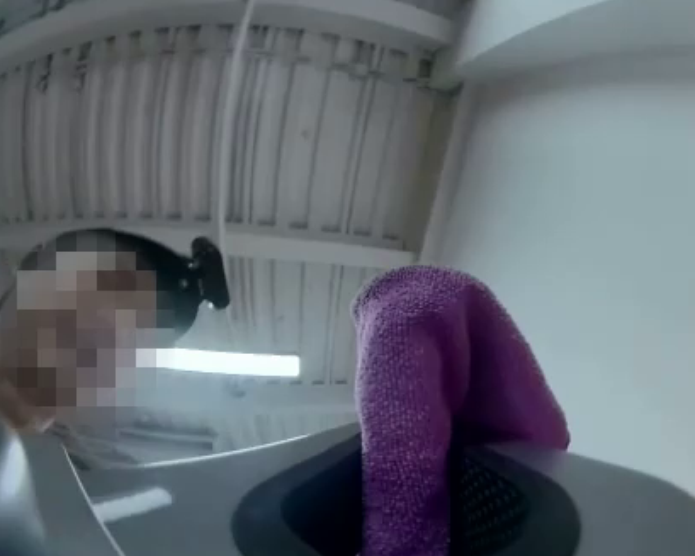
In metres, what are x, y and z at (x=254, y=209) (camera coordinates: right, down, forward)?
(-0.652, -0.466, 1.788)

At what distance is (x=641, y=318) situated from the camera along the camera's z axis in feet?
1.326

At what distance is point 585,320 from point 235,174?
2028mm

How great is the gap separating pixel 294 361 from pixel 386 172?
1.423 metres

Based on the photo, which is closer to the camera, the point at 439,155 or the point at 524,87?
the point at 524,87

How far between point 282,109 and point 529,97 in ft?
4.623

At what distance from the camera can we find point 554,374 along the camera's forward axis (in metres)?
0.679

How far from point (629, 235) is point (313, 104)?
1.778 m

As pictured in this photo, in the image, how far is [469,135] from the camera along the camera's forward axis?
1310 mm

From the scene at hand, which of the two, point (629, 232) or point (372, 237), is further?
point (372, 237)

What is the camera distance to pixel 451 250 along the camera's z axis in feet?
4.815

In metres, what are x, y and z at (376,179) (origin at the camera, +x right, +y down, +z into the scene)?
(0.183, -0.690, 1.750)

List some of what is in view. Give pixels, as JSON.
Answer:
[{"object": "cloth", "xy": [425, 381]}]

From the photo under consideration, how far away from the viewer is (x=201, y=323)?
2.133m

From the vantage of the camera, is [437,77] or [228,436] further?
[228,436]

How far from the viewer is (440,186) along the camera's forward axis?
4.728ft

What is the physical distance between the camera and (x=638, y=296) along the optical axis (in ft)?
1.384

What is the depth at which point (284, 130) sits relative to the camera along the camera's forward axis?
158.9 centimetres
